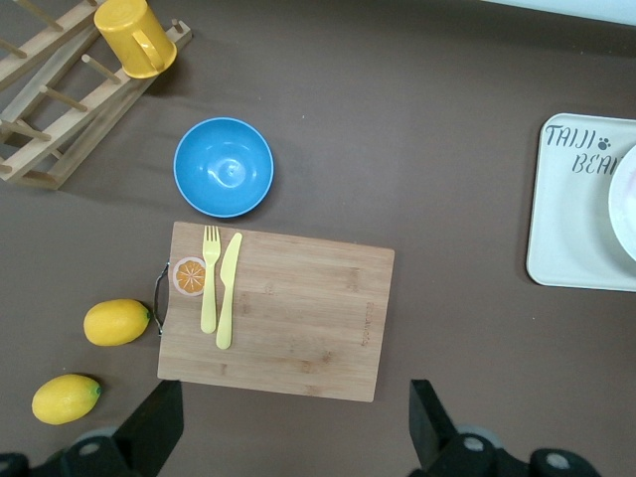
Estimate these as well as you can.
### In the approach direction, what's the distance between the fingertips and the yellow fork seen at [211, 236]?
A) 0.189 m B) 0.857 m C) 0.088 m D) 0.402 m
D) 0.402 m

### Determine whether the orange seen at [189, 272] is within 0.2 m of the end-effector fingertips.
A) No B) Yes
A) No

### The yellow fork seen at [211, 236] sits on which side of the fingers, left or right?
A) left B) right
A) left

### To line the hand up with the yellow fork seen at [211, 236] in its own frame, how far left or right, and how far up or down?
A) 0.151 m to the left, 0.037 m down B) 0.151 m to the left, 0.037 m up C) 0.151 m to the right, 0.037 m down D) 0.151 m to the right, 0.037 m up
B) 0.151 m to the left, 0.037 m up

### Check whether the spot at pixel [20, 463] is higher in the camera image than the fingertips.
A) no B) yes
A) no

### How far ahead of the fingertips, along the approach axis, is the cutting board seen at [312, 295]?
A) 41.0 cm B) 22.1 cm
A) 41.0 cm

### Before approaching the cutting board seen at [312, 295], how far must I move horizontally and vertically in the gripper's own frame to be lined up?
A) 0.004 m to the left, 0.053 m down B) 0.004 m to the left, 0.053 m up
A) 0.004 m to the left, 0.053 m down

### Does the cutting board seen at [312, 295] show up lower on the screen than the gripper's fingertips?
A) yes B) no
B) no

